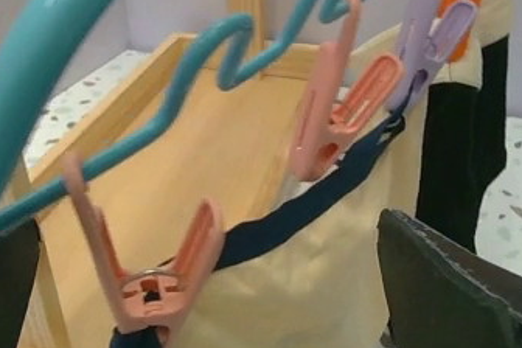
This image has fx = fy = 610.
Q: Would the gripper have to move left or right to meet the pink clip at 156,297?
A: Easy: left.
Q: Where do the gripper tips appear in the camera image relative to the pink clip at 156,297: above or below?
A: In the camera image, the gripper tips are above the pink clip at 156,297.
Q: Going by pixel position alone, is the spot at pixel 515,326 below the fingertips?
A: Yes.
